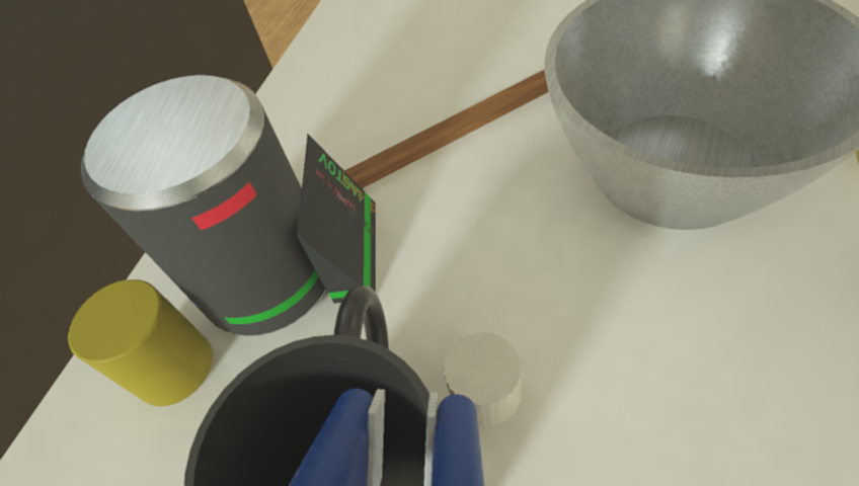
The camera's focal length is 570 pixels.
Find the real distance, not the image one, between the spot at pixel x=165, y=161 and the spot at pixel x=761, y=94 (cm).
29.8
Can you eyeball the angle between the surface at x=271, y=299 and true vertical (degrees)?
0
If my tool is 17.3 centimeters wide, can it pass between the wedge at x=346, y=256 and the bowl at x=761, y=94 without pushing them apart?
Nope.
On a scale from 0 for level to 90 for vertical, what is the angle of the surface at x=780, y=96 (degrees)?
65
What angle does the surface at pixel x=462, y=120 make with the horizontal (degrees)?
0
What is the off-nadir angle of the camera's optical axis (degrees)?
37
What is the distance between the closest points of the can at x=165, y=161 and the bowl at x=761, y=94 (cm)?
12.3
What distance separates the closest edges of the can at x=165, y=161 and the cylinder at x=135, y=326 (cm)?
0.7
